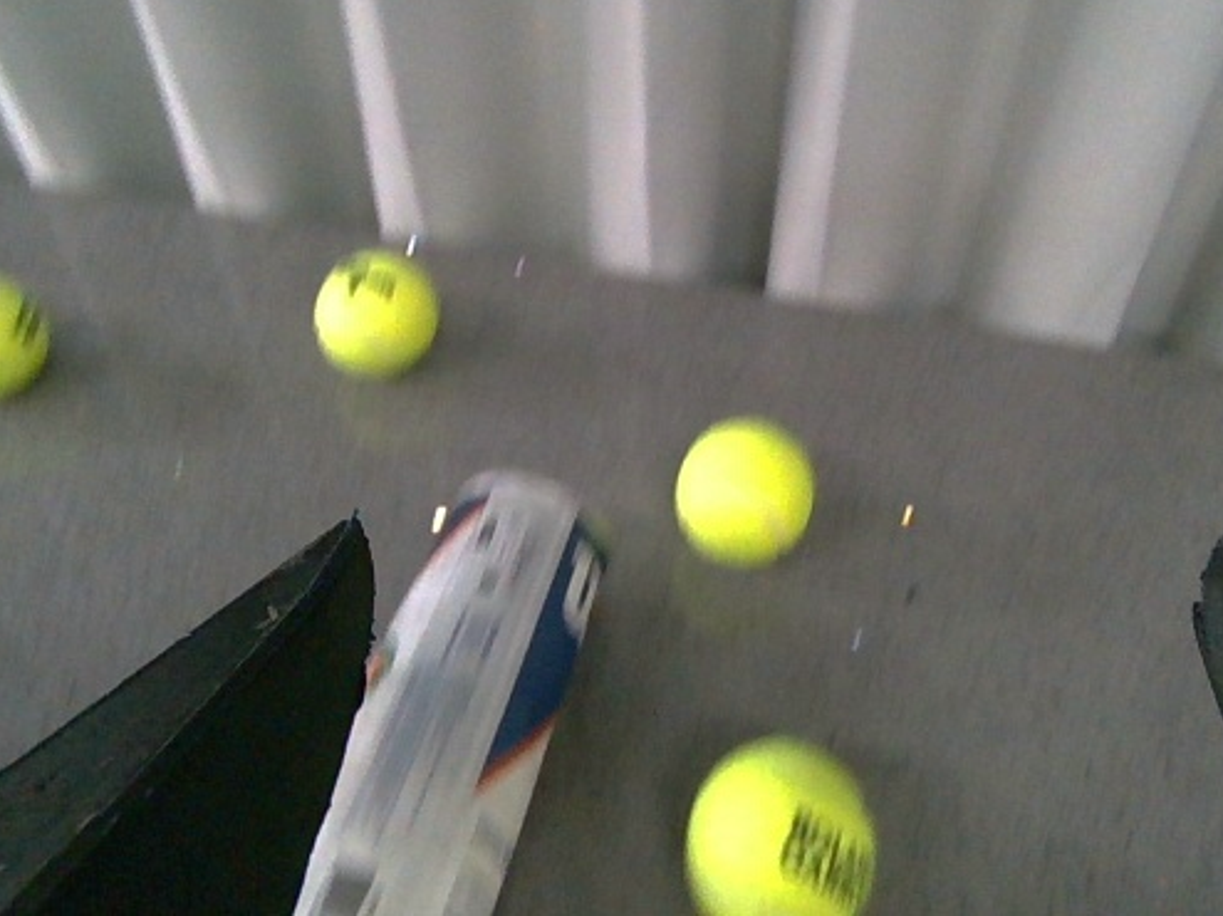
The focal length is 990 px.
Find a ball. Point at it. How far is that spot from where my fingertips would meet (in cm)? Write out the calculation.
Where the fingertips would meet: pixel (769, 555), depth ≈ 10.0 cm
Ball: pixel (781, 842), depth ≈ 33.9 cm
Ahead = object depth - fingertip depth = 33.9 - 10.0 = 23.9 cm
Right of the fingertips ≈ 2.3 cm
Down from the fingertips ≈ 15.4 cm
Straight-line distance = √(ahead² + right² + down²) = √(23.9² + 2.3² + 15.4²) = 28.5 cm
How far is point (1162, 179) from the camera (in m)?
0.56
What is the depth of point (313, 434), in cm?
55.5
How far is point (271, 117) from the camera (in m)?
0.68
